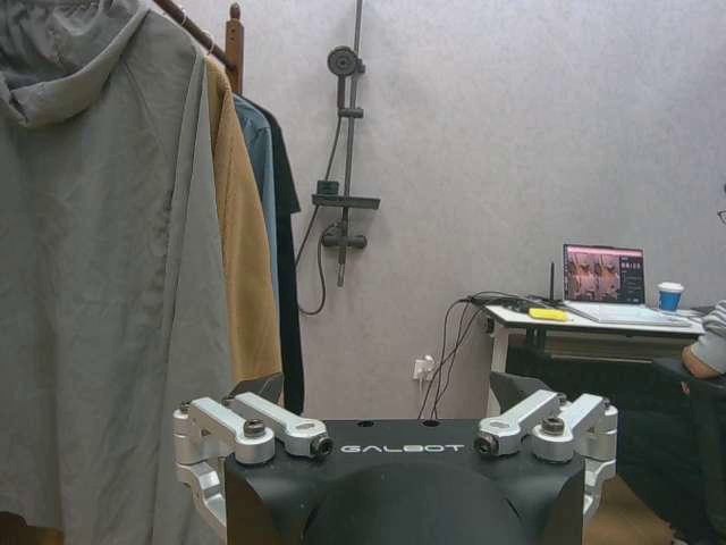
Estimate the distance from the camera to the rack at [235, 39]. Give it in cm. A rough figure will do. Number only.
110

Please determine whether the point at [598, 277] is closer to the camera than the point at [332, 407].
yes

Let me know the depth of the point at [672, 476]. Give it in cm. A rough figure will do. Number only.
115

